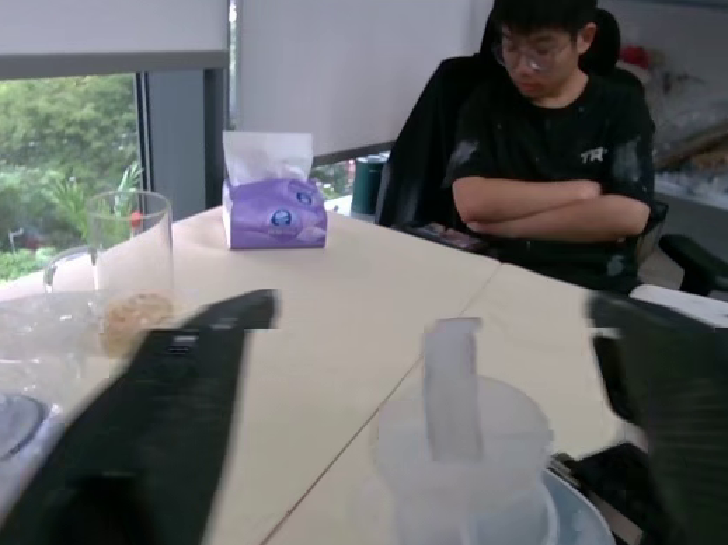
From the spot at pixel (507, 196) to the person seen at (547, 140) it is 5.6 inches.
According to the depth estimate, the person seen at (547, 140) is 41.7 inches from the camera.
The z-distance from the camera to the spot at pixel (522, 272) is 27.6 inches.
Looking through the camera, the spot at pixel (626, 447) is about 7.7 inches away.
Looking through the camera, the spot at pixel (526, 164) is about 42.3 inches away.
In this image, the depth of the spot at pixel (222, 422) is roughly 3.2 inches.
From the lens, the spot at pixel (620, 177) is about 40.0 inches away.
